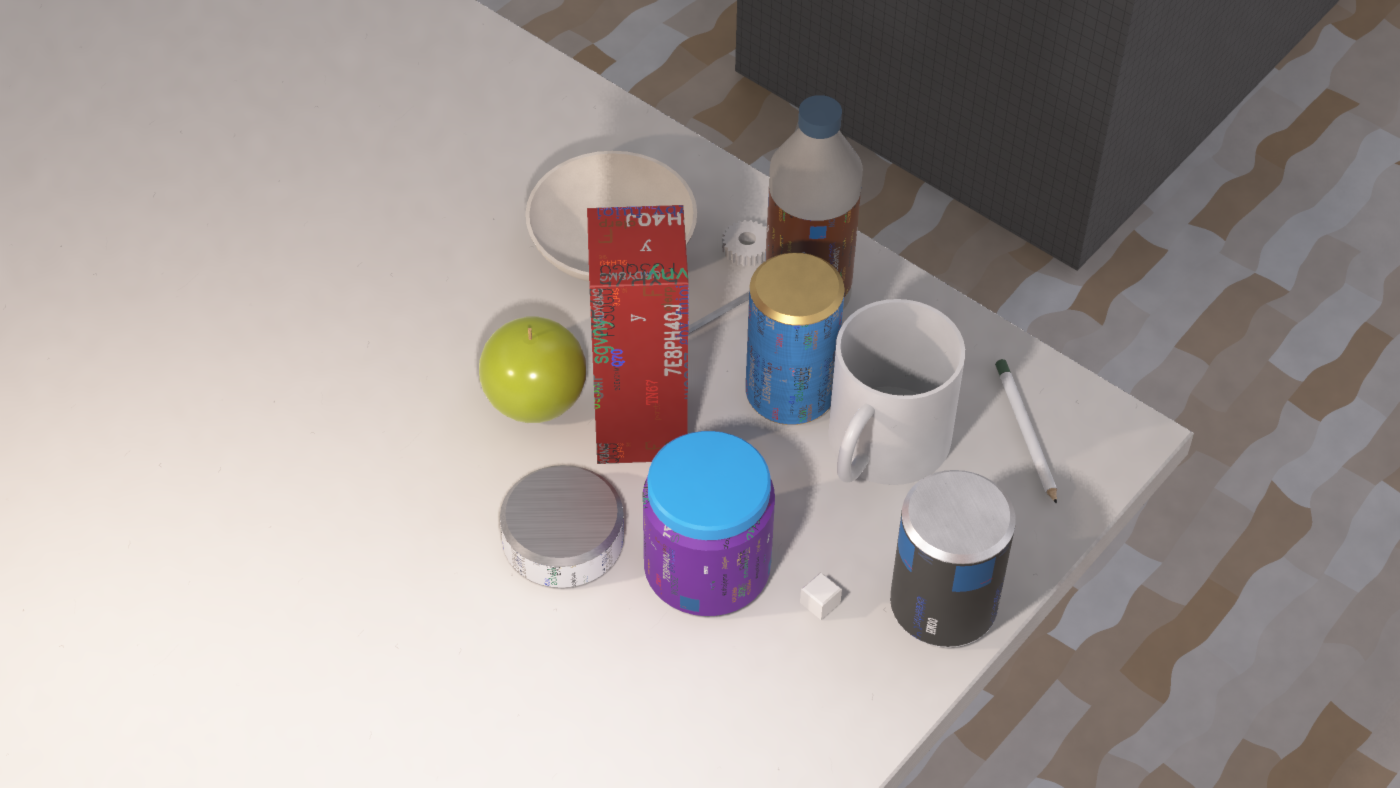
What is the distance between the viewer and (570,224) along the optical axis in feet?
5.855

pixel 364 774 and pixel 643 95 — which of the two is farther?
pixel 643 95

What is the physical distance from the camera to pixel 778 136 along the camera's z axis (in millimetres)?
2921

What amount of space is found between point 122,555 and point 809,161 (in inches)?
21.74

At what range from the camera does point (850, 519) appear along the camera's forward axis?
1.621 m

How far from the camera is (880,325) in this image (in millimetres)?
1632

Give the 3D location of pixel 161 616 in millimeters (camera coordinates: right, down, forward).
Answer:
(-367, 152, 1566)

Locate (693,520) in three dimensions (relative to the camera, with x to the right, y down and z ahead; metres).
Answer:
(-0.004, 0.082, 1.491)

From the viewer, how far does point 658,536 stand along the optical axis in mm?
1515

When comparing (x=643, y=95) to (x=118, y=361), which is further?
(x=643, y=95)

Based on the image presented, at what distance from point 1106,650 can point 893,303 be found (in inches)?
37.55

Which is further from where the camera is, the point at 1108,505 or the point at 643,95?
the point at 643,95

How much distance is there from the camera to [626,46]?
302.0 centimetres

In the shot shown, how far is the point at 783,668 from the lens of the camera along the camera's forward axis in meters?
1.545

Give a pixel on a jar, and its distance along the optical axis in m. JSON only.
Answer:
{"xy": [708, 523], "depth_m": 1.490}

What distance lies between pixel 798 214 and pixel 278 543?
17.08 inches

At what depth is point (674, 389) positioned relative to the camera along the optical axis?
158.4 cm

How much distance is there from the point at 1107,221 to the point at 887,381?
116.2cm
